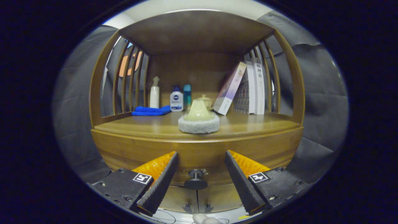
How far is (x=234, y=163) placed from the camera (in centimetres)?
10.0

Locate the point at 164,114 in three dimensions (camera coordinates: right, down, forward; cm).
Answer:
(-14.2, 0.5, 36.7)

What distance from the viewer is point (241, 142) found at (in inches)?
5.60

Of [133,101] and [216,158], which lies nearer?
[216,158]

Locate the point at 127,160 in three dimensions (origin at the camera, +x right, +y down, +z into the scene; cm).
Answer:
(-15.3, 11.1, 13.7)

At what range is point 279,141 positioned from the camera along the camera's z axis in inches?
5.81

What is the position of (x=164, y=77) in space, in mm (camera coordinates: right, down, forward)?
(-195, -216, 464)

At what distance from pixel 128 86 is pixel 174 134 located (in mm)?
329

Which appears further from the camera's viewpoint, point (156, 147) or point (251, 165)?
point (156, 147)

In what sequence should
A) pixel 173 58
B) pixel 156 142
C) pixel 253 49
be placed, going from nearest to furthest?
pixel 156 142 < pixel 253 49 < pixel 173 58

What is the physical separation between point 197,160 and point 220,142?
0.05 metres

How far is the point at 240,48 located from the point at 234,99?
31.1 centimetres

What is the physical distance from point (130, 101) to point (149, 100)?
156 mm

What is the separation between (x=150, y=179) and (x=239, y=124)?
0.653 feet

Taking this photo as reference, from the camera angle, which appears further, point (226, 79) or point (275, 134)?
point (226, 79)

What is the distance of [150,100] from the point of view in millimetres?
426

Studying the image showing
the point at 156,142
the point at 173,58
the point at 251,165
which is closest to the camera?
the point at 251,165

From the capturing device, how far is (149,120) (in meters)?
0.26

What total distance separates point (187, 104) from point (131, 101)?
25.9cm

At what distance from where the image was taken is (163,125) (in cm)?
20.6

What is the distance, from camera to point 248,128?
0.17 meters

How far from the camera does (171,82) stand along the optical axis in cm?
47.3

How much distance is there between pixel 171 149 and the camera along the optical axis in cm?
13.8
